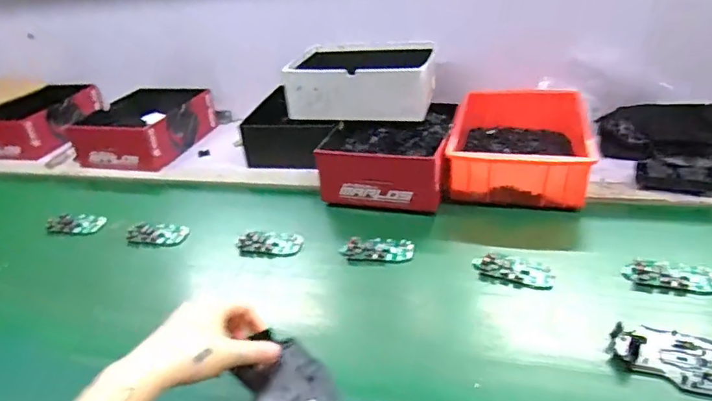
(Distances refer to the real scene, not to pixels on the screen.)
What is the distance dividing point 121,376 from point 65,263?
452mm

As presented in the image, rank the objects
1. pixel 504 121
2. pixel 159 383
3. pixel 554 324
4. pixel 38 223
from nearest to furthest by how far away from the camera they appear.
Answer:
1. pixel 159 383
2. pixel 554 324
3. pixel 38 223
4. pixel 504 121

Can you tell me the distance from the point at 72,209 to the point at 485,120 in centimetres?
75.6

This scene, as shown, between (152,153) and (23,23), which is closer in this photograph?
(152,153)

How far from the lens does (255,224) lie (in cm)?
80.6

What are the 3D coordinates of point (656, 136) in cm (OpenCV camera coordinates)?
(51.0, -10.8, 87.4)

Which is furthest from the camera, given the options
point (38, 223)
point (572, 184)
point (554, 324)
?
point (38, 223)

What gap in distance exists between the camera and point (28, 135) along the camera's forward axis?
3.616 ft

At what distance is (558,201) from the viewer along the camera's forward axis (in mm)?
751

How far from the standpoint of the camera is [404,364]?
0.55m

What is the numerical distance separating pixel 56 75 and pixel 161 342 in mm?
1154

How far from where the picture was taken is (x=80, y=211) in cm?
87.4

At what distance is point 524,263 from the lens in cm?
65.7

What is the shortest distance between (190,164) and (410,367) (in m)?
0.65

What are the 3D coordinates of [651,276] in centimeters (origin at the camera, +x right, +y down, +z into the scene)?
(35.3, 9.1, 61.5)

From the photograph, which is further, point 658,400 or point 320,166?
point 320,166

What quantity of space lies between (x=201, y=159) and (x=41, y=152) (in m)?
0.39

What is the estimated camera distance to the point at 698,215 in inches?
31.30

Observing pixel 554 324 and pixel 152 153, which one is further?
pixel 152 153

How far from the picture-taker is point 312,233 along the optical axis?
2.532ft

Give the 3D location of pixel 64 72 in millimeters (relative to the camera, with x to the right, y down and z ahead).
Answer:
(-743, -327, 1314)

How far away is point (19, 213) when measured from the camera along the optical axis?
0.86m

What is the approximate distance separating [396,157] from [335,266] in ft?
0.61
